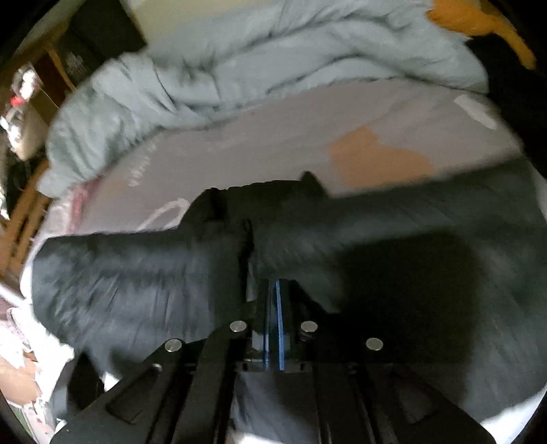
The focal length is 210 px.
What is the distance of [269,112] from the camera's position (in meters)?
0.355

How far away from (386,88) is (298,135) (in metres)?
0.242

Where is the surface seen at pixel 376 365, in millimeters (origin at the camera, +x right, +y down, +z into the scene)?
(33, 43, 51)

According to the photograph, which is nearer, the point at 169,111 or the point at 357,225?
the point at 357,225

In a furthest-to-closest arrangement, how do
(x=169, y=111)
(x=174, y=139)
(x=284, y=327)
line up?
(x=174, y=139)
(x=169, y=111)
(x=284, y=327)

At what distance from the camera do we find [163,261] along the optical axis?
163mm

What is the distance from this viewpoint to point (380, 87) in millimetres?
316

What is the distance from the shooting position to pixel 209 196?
236 millimetres

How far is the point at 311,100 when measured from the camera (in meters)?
0.339

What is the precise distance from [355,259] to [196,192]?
25.7 cm

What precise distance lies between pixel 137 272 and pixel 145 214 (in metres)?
0.199

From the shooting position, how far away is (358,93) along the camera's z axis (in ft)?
1.042

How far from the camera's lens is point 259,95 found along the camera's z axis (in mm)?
355

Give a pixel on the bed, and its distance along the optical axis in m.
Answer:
(274, 143), 0.304 m

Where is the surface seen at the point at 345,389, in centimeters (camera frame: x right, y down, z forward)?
(2.0, 4.5, 4.4)

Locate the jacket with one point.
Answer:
[427,239]

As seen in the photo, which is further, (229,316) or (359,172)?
(359,172)

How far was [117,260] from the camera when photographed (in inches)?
6.52

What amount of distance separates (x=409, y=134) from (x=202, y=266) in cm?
31.3
